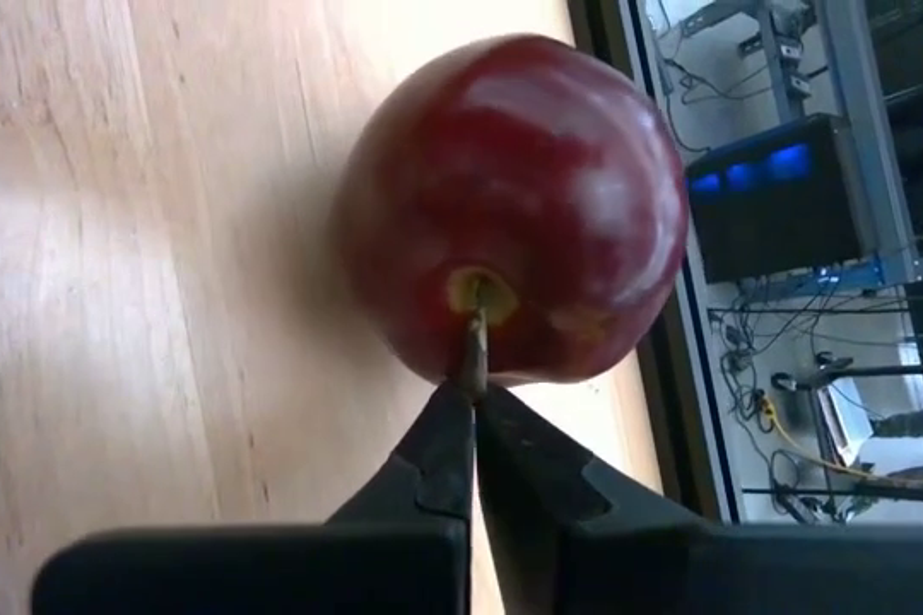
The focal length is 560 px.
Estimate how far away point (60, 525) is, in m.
0.095
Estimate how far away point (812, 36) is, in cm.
220.5
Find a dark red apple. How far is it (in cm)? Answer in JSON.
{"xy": [511, 193], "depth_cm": 9.2}
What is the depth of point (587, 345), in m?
0.102
